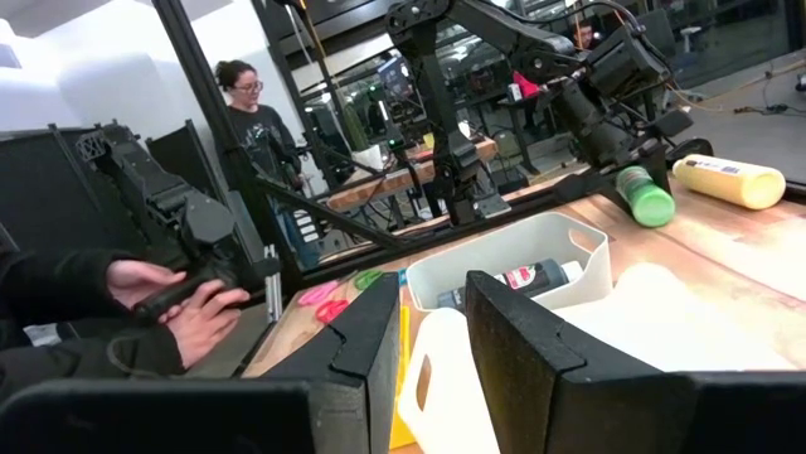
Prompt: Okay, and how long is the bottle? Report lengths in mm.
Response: 97 mm

